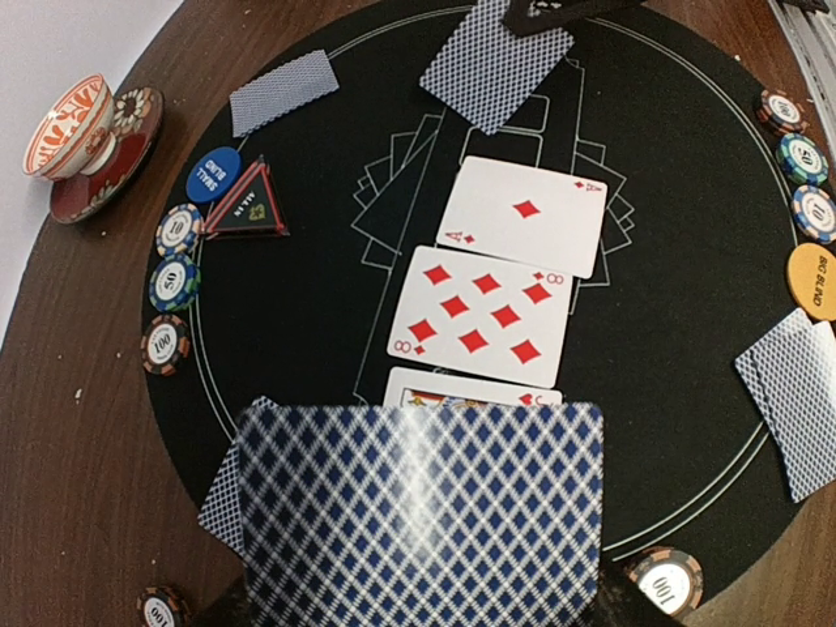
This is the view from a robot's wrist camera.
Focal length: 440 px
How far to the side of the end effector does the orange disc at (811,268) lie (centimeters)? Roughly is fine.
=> 22 cm to the right or so.
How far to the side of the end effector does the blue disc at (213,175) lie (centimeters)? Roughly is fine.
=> 16 cm to the left or so.
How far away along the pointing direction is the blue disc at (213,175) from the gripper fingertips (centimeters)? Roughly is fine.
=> Approx. 24 cm.
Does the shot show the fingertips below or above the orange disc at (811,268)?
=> The fingertips appear below the orange disc at (811,268) in the shot.
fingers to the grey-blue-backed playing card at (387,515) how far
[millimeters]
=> 39 mm in a straight line.
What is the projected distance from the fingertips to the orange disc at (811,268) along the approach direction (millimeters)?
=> Approx. 124 mm.
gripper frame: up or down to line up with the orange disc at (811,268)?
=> You'd move up.
